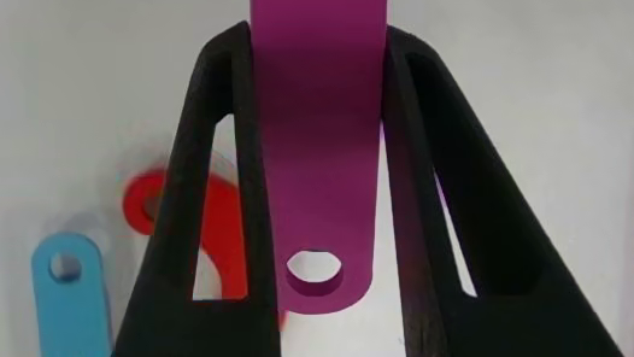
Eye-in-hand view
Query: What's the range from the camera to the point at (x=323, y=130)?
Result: 12.3 cm from the camera.
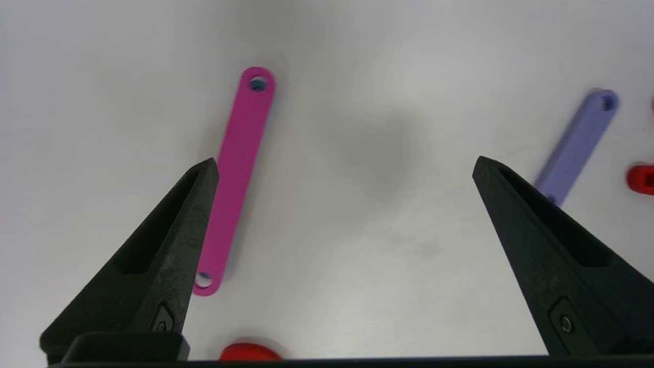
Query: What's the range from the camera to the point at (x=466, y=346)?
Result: 21.1 cm from the camera.
